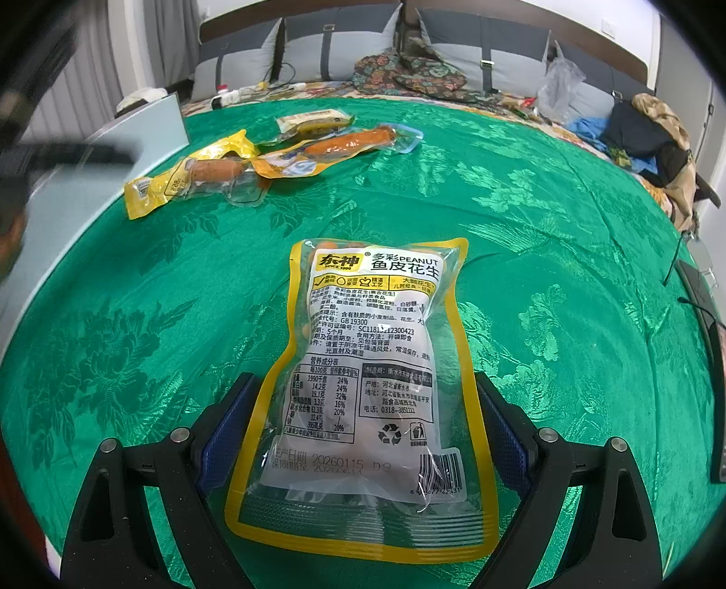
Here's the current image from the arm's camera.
Tell me the depth offset from the surface at (237,322) to the surface at (256,173). Report lengths in cm. Just the number. 8
Roughly how far is the surface at (219,461) from the surface at (271,533) in the actual scene? Report lengths in cm. Just the number. 3
Is it the surface at (219,461) or the surface at (323,167) that's farther from the camera? surface at (323,167)
Which is the more distant of the surface at (395,246) and the surface at (271,533)? surface at (395,246)
Camera distance of the surface at (338,222)? Report lengths in cm. Just the number. 19
